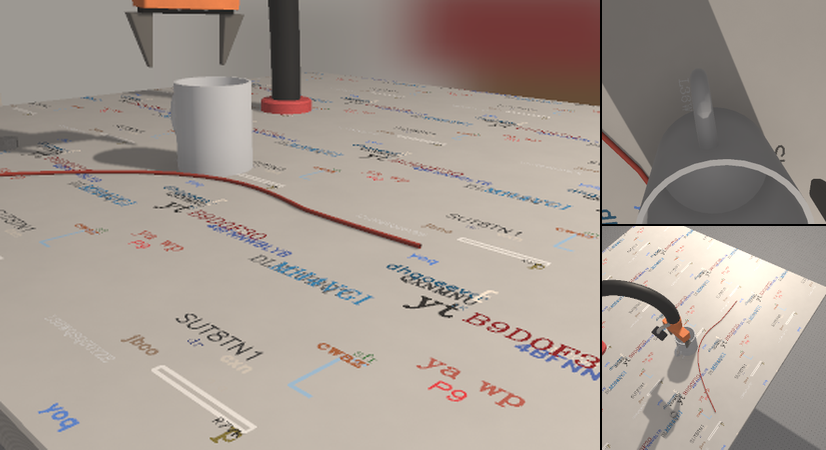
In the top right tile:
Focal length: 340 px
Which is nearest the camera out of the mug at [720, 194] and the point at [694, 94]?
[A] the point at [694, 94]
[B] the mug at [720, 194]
A
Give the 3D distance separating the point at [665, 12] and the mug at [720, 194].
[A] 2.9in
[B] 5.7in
B
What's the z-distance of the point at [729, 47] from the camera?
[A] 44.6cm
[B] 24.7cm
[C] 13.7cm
B
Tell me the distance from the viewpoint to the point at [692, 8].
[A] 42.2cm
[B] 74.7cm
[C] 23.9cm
C
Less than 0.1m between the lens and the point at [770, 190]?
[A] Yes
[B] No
B
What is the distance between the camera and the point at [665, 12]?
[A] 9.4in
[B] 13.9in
A
